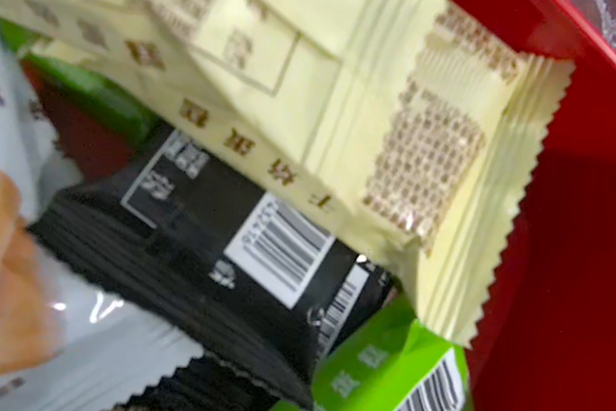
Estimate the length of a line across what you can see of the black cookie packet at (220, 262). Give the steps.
Real size ≈ 4.9 cm
Edge pixels: (96, 181), (338, 339)
Size in pixels = √((338 − 96)² + (339 − 181)²) = 289 px
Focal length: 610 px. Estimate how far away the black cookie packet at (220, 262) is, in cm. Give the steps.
Distance = focal length × real size / size in pixels = 610 × 4.9 / 289 = 10.3 cm
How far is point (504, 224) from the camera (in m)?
0.105
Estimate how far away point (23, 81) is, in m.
0.103
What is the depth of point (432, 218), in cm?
9.8
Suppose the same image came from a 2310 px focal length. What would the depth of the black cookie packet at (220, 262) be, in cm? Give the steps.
Distance = focal length × real size / size in pixels = 2310 × 4.9 / 289 = 39.2 cm
